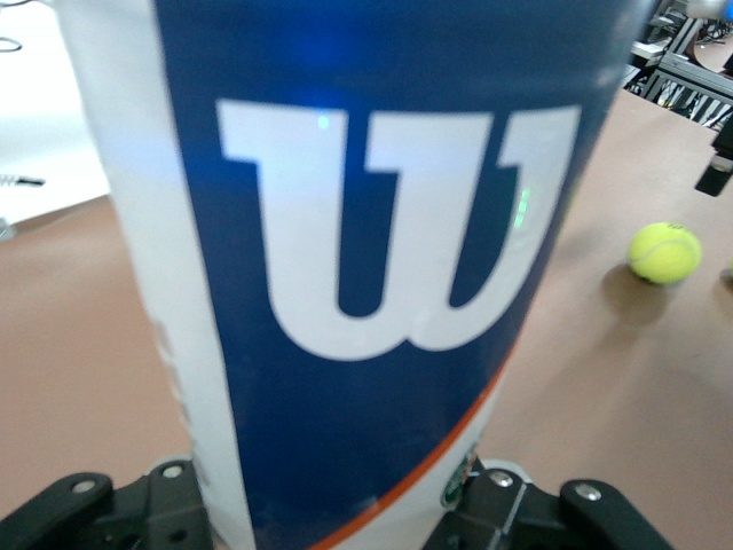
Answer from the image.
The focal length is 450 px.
camera to the surface at (170, 334) distance pls
Measure in m. No need to be exact.
Answer: 0.06 m
Distance of the surface at (202, 431) from the lens?
(A) 0.07 m (B) 0.04 m (C) 0.02 m
Answer: (A)
How far from the surface at (202, 431) is the surface at (415, 497)?
(A) 0.07 m (B) 0.04 m (C) 0.13 m
Answer: (B)
what depth is the surface at (401, 523) at
(A) 0.05 m (B) 0.09 m (C) 0.14 m
Answer: (B)
how far away is the surface at (308, 470) from the camera in this shot
(A) 0.03 m (B) 0.07 m
Answer: (B)
How far away does the surface at (83, 374) sit from the point where this was shot?
(A) 0.98 m (B) 0.53 m (C) 0.16 m (D) 0.29 m
Answer: (D)
The surface at (83, 374) is how far from the surface at (18, 122)?
(A) 0.51 m (B) 0.25 m (C) 0.36 m (D) 0.18 m
Answer: (C)
